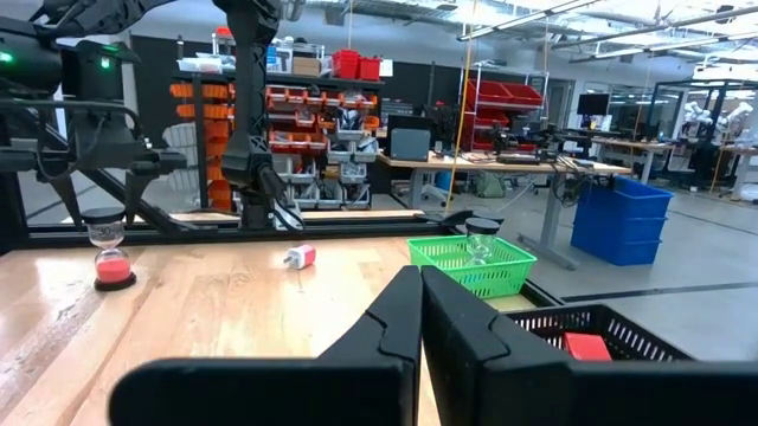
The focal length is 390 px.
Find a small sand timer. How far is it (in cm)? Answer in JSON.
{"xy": [103, 219], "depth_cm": 46.5}
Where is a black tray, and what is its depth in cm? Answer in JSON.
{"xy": [633, 343], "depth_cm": 37.7}
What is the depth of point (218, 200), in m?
2.48
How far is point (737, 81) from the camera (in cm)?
471.4
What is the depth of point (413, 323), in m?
0.07
